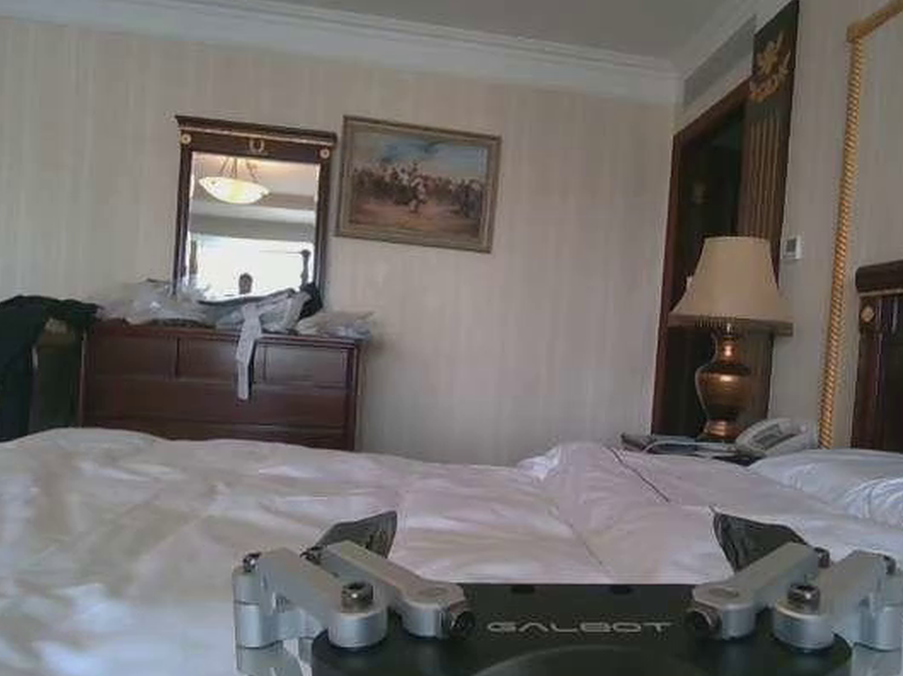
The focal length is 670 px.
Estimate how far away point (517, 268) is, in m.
3.616
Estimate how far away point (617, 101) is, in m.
3.670
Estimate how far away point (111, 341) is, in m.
2.830
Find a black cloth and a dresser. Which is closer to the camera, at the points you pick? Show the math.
Black cloth: at (14, 320), depth ≈ 248.4 cm
Dresser: at (162, 380), depth ≈ 286.5 cm
Comparison: 248.4 < 286.5
Answer: black cloth
